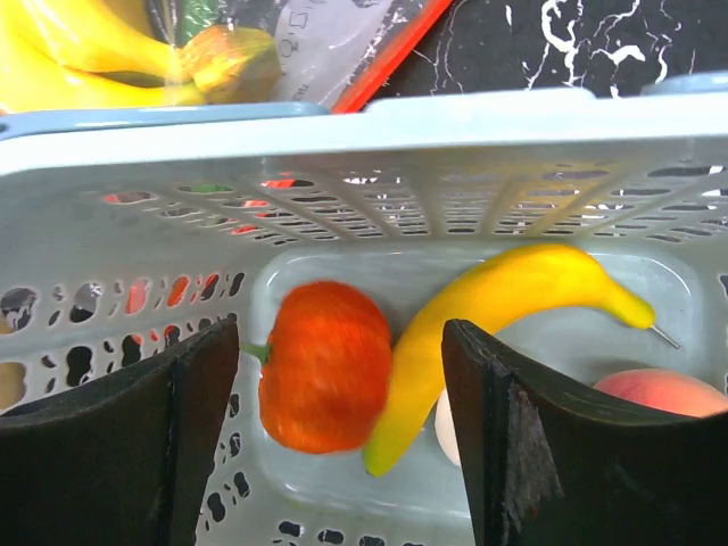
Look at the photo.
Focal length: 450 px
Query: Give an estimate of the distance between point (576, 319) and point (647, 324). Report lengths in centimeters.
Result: 3.1
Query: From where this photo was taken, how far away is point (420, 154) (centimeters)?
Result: 8.8
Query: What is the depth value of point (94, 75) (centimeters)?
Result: 19.1
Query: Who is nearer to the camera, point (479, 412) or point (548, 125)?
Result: point (548, 125)
